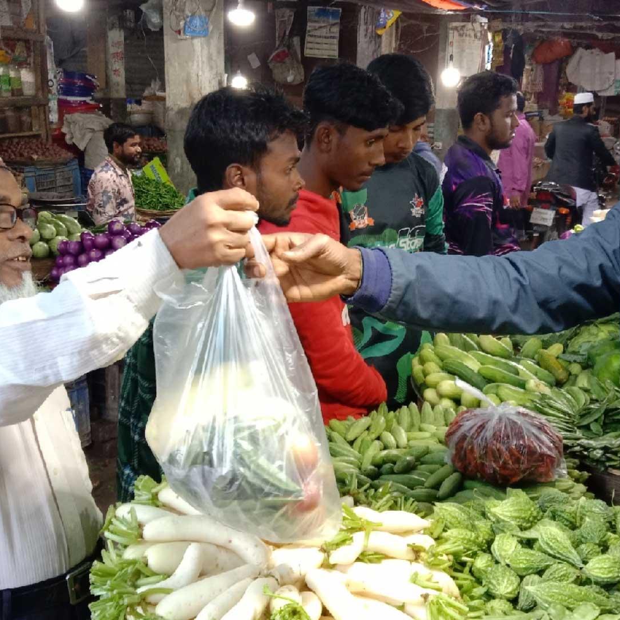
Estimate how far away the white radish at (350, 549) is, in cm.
182.1
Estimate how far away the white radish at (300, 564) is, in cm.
177.3
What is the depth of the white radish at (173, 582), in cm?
170.5
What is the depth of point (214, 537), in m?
1.761
